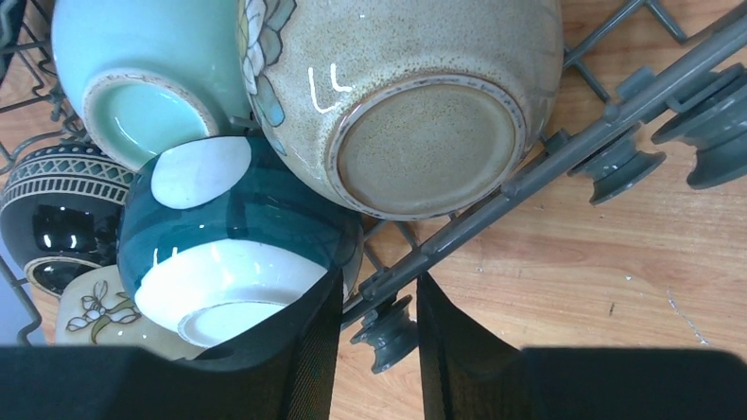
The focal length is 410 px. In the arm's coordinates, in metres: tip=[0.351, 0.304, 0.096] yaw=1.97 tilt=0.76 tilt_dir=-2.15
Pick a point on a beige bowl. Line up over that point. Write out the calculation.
Beige bowl: at (402, 89)
Going straight down, the gripper lands at: (381, 278)
Gap right in the picture ≈ 0.022 m
Gap up in the picture ≈ 0.063 m
Picture right, in the arm's axes = (cos(yaw), sin(yaw)) = (cos(1.97), sin(1.97)) = (-0.389, 0.921)
Picture up, in the arm's axes = (-sin(yaw), cos(yaw)) = (-0.921, -0.389)
Move = gap right * picture right + gap up * picture up = 0.022 * (-0.389, 0.921) + 0.063 * (-0.921, -0.389) = (-0.067, -0.004) m
New position = tip + move = (0.351, 0.304) + (-0.067, -0.004) = (0.284, 0.300) m
Length of the move = sqrt((-0.067)^2 + (-0.004)^2) = 0.067 m
Lined up before the move (within 0.02 m)? 0.067 >= 0.02, so no
